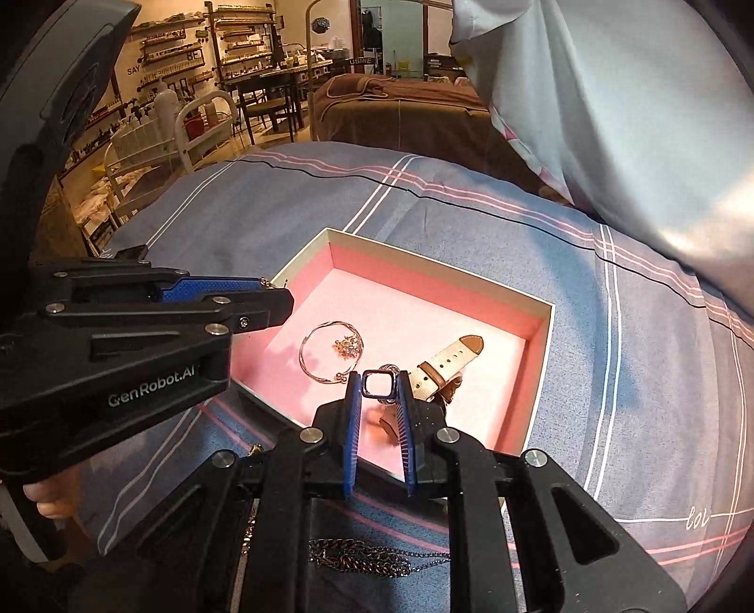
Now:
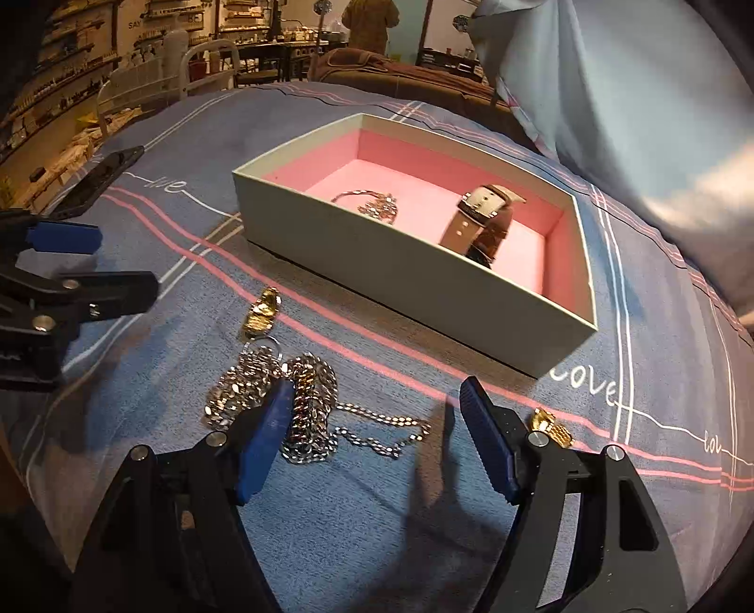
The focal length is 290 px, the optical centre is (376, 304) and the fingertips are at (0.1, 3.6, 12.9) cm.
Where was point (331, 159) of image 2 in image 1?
[306, 282]
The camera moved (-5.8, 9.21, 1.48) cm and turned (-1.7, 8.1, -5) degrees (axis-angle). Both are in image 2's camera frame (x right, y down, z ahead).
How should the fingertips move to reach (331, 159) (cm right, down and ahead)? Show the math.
Match in image 1: (306, 282)
Lens distortion: too large to triangulate
Depth by eye ~ 21.9 cm
Right of the camera ~ -3.7 cm
Down from the camera ~ -12.1 cm
Offset = (right, down, depth) - fingertips = (-3.7, -12.1, 21.9) - (0.1, 3.6, 12.9) = (-3.8, -15.7, 9.0) cm
Between the fingers? no
